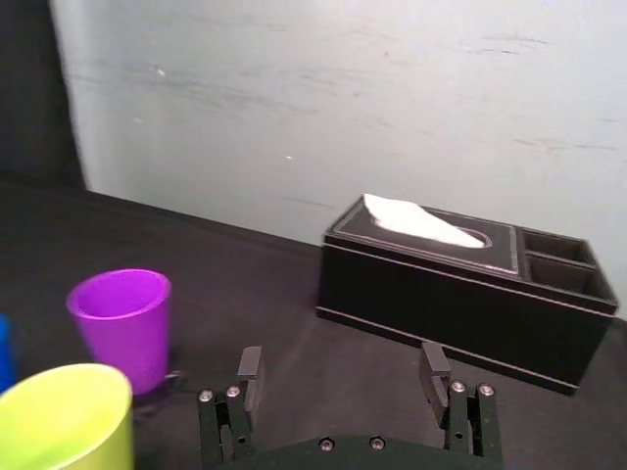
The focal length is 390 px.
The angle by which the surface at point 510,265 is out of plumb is 90°.
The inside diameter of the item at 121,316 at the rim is 2.5 inches.
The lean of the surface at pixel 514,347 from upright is 1°.
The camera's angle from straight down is 64°.
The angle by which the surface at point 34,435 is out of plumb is 12°.
